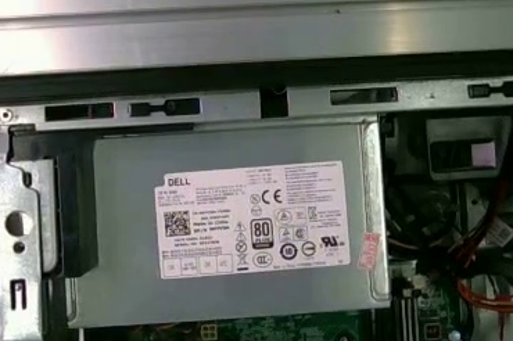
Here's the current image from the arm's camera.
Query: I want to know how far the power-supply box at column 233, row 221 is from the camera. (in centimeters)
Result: approximately 22.3 centimeters
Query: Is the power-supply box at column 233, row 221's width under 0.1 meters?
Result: yes
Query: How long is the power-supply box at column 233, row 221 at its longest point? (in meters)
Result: approximately 0.109 meters
